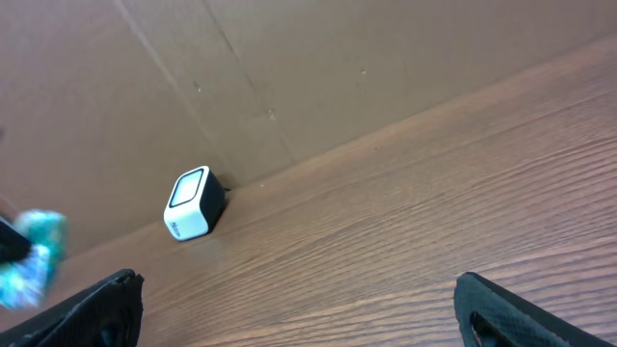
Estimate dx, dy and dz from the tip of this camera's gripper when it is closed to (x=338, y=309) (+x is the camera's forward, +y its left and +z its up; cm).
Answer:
(21.2, -3.3, -10.1)

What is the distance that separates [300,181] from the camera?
58.1 cm

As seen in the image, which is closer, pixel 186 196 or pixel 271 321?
pixel 271 321

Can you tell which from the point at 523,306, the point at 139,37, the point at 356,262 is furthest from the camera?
the point at 139,37

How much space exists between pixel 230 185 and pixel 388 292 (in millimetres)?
490

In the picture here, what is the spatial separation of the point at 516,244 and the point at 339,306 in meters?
0.172

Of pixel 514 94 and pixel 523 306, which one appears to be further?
pixel 514 94

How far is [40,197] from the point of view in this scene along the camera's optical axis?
0.802 m

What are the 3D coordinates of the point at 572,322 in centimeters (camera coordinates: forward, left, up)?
(21.0, -18.0, -10.2)

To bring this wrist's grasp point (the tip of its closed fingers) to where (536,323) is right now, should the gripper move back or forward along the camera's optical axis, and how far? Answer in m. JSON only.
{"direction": "back", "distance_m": 0.031}

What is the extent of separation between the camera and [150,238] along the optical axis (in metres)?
0.703

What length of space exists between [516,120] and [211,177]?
518mm

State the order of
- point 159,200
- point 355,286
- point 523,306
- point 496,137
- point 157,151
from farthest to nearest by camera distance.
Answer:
1. point 159,200
2. point 157,151
3. point 496,137
4. point 355,286
5. point 523,306

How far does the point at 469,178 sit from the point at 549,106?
0.550 feet

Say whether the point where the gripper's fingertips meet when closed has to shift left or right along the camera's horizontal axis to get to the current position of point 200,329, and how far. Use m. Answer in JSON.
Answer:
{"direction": "left", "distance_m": 0.128}

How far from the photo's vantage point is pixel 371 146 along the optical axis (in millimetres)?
563

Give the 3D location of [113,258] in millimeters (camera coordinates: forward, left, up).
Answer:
(704, 437, -197)

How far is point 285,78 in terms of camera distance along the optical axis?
57.5cm

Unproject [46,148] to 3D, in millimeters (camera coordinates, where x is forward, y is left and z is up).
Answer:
(717, 600, 54)

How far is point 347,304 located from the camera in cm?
30.7

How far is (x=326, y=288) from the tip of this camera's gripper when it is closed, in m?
0.259

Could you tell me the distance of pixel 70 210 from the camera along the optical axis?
81.4cm

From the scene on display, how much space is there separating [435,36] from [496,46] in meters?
0.102

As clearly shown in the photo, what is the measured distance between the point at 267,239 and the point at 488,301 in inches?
16.23

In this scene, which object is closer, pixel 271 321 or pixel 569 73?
pixel 271 321

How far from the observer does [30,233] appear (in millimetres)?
262

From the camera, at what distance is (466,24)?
50.0cm
